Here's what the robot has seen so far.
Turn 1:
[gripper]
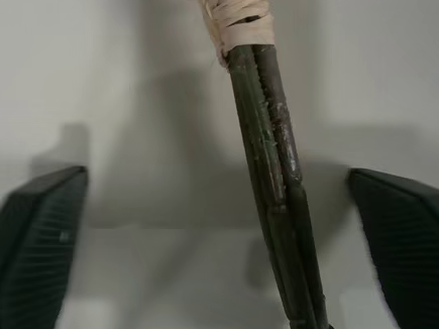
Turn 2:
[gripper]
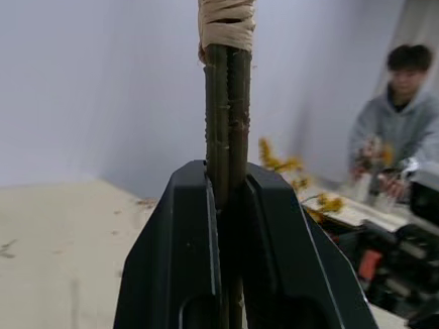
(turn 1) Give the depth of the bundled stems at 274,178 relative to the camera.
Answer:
8.6 centimeters
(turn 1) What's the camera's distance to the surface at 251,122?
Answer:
8.5 centimeters
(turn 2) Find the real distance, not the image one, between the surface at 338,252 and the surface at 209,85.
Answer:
4.1 centimeters
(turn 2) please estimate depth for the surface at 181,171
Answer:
8.8 centimeters
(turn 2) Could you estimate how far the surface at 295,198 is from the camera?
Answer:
7.6 centimeters
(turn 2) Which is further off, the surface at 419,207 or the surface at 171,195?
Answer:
The surface at 419,207
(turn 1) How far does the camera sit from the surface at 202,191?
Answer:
10.6 centimeters
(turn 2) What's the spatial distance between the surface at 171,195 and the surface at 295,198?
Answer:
2.3 centimeters
